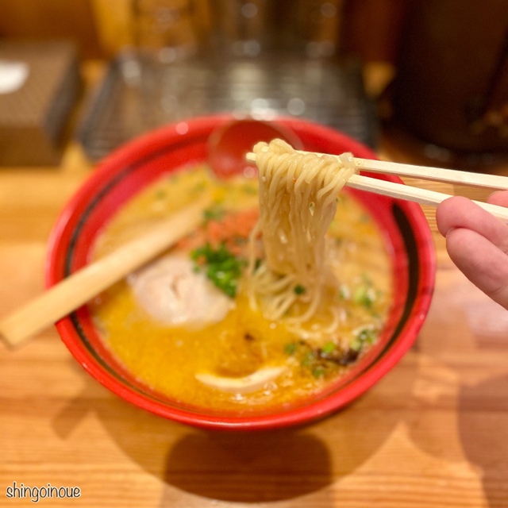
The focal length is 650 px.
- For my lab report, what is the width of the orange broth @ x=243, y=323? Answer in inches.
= 6.3
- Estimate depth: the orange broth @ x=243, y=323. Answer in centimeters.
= 35.2
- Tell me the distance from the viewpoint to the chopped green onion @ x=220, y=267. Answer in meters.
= 0.363
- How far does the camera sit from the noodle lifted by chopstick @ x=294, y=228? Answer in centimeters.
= 32.6
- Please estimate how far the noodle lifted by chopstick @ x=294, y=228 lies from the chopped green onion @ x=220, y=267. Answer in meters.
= 0.058
